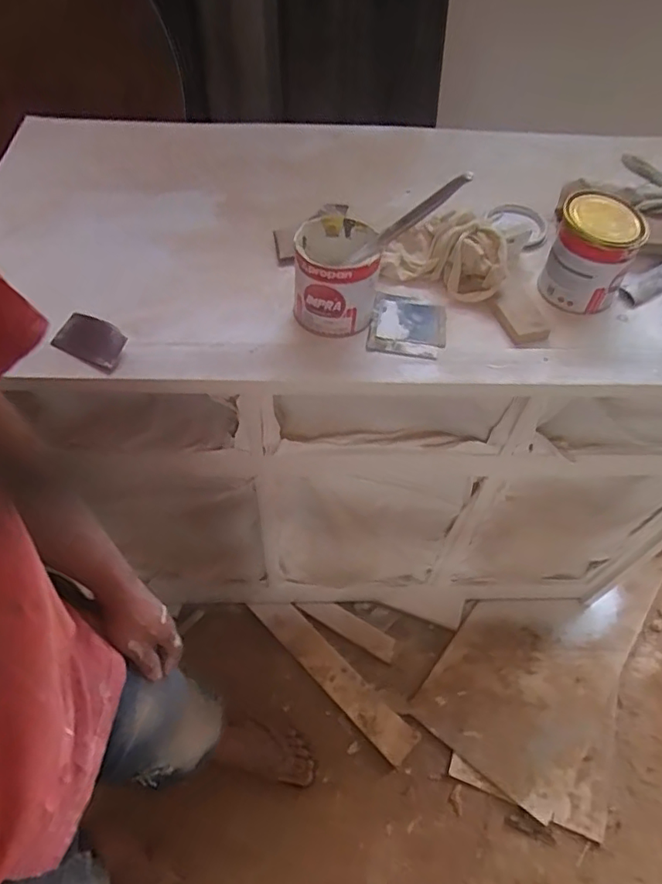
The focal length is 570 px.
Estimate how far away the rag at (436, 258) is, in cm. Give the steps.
Edge pixels: (381, 257), (507, 257)
True size ≈ 17.4 cm
Apparent size = 507 - 381 = 126 px
Depth = focal length · true size / apparent size = 570 · 17.4 / 126 = 78.7 cm
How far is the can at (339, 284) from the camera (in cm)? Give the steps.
Edge pixels: (336, 213), (336, 337)
True size ≈ 15.6 cm
Apparent size = 337 - 213 = 124 px
Depth = focal length · true size / apparent size = 570 · 15.6 / 124 = 71.7 cm
